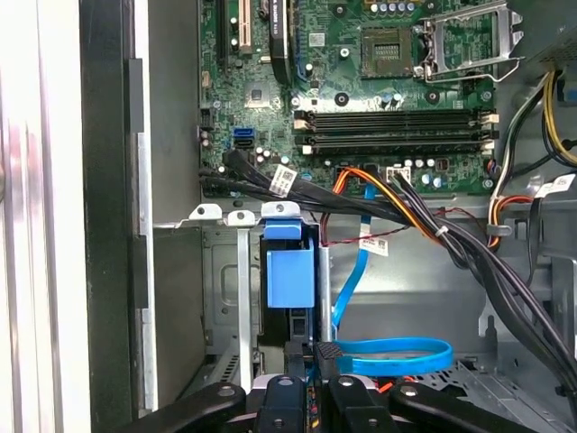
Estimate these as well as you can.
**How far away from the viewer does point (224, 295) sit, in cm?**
32.0

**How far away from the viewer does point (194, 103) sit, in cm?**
28.9

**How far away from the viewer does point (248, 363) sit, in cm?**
16.6

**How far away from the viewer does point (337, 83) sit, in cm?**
29.8

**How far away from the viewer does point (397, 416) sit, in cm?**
10.8

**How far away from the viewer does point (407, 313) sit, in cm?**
31.4

